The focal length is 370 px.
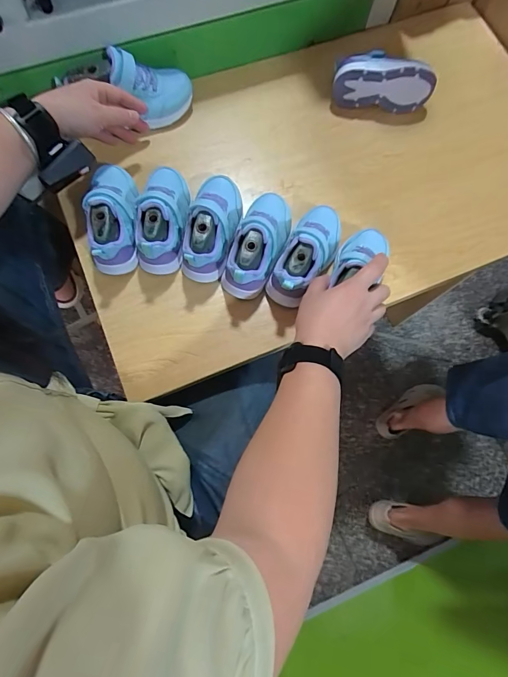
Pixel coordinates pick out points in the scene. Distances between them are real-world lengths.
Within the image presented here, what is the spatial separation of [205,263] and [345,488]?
983 mm

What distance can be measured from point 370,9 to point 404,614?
4.072 ft

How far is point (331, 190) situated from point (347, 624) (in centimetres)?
101.4

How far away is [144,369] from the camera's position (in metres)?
0.486

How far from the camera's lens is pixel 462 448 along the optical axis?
1244mm

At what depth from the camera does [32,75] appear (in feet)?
1.672

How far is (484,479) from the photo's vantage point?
121.4 cm

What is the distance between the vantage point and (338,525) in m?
1.154

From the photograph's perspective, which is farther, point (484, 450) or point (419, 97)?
point (484, 450)

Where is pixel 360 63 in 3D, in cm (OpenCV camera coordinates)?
(16.0, -41.3, 56.2)

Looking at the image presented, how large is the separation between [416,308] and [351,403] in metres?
0.371

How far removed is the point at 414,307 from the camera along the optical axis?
3.866ft

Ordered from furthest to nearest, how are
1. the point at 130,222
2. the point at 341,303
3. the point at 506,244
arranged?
the point at 506,244 > the point at 130,222 > the point at 341,303

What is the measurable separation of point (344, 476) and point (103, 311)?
98.1 cm

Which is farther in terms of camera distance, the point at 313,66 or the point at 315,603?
the point at 315,603

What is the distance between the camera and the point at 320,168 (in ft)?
1.931

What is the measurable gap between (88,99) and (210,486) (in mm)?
505

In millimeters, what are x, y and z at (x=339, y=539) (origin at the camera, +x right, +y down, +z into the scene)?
(261, 613, 1144)

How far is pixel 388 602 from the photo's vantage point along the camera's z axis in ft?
3.119

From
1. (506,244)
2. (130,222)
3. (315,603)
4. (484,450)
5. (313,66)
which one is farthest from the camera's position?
(484,450)

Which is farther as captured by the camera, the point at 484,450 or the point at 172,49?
the point at 484,450

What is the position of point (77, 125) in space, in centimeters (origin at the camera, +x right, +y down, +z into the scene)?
(-21.7, -26.1, 46.1)

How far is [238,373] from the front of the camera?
536mm
